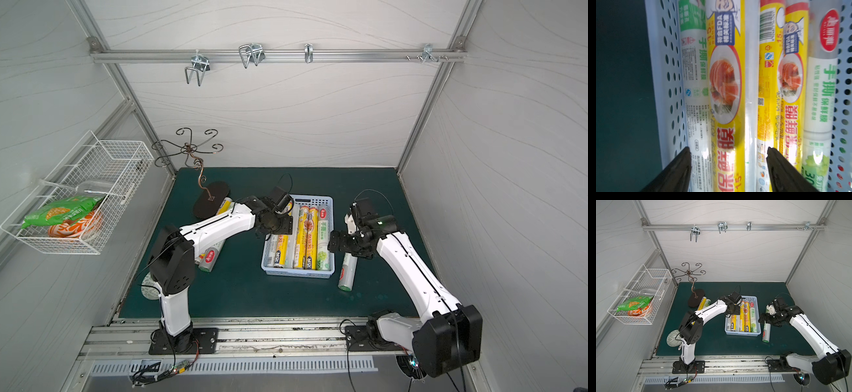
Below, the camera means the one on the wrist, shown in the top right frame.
<question>Depth of the spot at column 676, row 52 from the viewer? Reply in plain English.</question>
<answer>The distance between the lens and the spot at column 676, row 52 is 12.5 cm.</answer>
<question>Depth of the yellow plastic wrap roll near column 724, row 99 from the viewer? Reply in plain English.</question>
<answer>Along the camera's viewing axis, the yellow plastic wrap roll near column 724, row 99 is 10.2 cm out.</answer>
<question>how far the yellow plastic wrap roll near column 724, row 99 from the blue basket near column 666, row 66
Reply in plain English.</question>
<answer>From the yellow plastic wrap roll near column 724, row 99 to the blue basket near column 666, row 66 it is 5.9 cm.</answer>
<question>Please compare the spot at column 636, row 103 and the blue basket near column 666, row 66 and say which is nearer to the camera. Reply in plain English.</question>
<answer>Looking at the spot at column 636, row 103 and the blue basket near column 666, row 66, what sits nearer the lens is the blue basket near column 666, row 66.</answer>
<question>the depth at the spot at column 823, row 110? Reply in plain English.</question>
<answer>The camera sees the spot at column 823, row 110 at a depth of 15.3 cm.</answer>
